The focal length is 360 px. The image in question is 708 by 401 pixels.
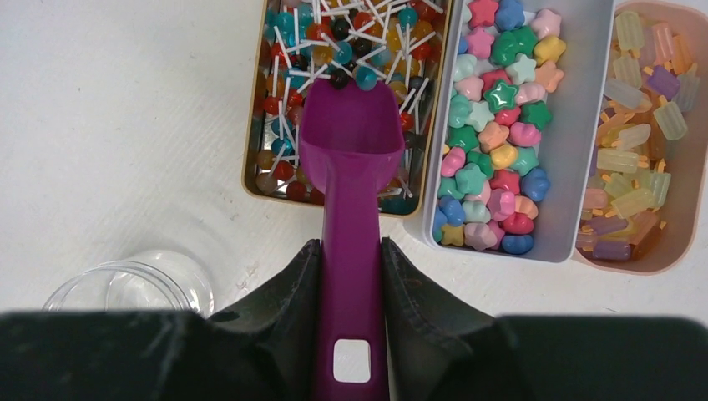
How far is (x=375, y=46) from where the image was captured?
24.5 cm

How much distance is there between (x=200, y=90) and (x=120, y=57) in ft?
0.199

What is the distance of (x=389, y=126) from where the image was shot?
19.1 centimetres

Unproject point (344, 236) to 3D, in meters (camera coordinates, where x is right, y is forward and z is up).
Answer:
(-0.004, 0.133, -0.012)

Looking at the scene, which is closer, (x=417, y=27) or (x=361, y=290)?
(x=361, y=290)

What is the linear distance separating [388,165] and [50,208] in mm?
251

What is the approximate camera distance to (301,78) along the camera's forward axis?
242 mm

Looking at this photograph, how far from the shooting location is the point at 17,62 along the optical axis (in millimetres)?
252

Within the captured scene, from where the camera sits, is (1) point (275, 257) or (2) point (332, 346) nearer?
(2) point (332, 346)

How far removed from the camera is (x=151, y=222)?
26.4 cm

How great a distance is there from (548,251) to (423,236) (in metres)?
0.090

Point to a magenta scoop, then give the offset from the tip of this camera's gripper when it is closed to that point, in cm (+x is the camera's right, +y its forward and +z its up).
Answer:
(351, 143), offset (-0.1, 4.3, 5.0)

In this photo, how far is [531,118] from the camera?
267 mm

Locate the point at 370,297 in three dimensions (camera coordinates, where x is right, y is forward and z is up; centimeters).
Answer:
(0.5, 11.8, -3.1)

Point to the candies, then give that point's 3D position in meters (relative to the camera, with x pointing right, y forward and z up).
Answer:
(292, 50), at (-0.040, 0.232, 0.099)

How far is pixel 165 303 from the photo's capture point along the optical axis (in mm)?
267

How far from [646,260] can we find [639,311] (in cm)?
6.5

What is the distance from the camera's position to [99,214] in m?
0.260

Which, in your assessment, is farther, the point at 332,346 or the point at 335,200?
the point at 335,200

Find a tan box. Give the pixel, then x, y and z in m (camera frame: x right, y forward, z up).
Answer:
(249, 143), at (-0.064, 0.217, 0.036)
